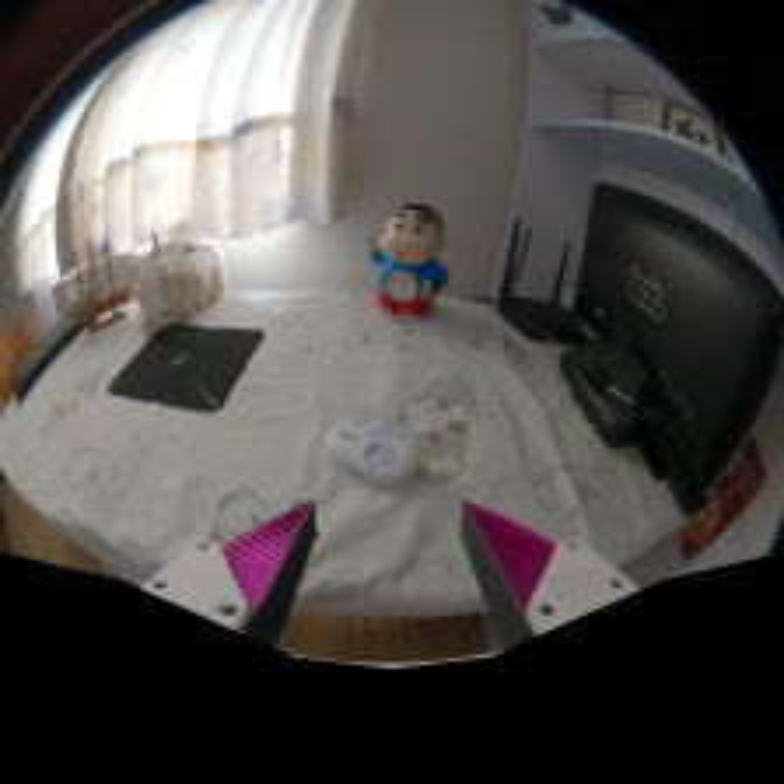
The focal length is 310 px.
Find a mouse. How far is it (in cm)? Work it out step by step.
Location: (365, 446)
Opposite edges: (361, 479), (380, 430)
Apparent span = √((380 − 361)² + (479 − 430)²) = 53 px
Actual span ≈ 5.8 cm
Distance = focal length × actual span ÷ apparent span = 310 × 5.8 ÷ 53 = 33.9 cm
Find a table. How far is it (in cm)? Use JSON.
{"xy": [211, 474], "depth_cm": 28.3}
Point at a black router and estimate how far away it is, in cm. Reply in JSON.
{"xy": [544, 320], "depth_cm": 61.0}
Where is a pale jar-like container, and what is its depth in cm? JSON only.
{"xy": [176, 278], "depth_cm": 45.4}
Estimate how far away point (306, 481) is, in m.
0.300
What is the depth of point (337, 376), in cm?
43.4
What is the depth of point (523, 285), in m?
0.849
